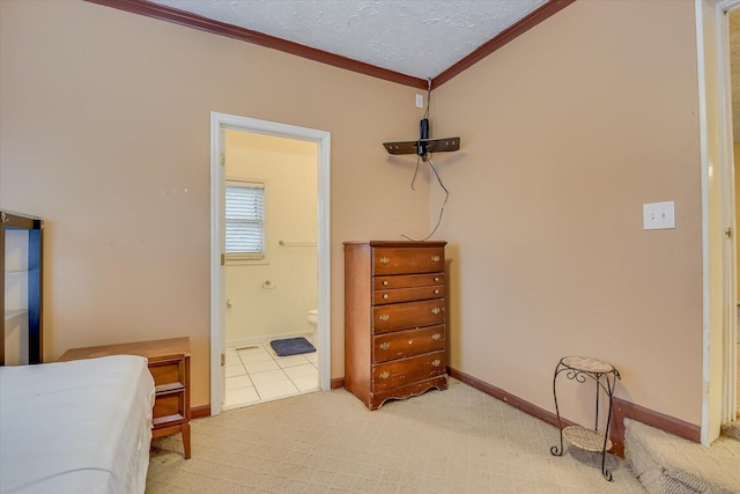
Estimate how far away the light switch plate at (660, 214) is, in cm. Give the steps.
Edges: (642, 215), (675, 215)
Real span ≈ 15.4 cm
Span in the image = 675 - 642 = 33 px
Focal length ≈ 330 px
Depth = focal length * real span / span in the image = 330 * 15.4 / 33 = 154.0 cm
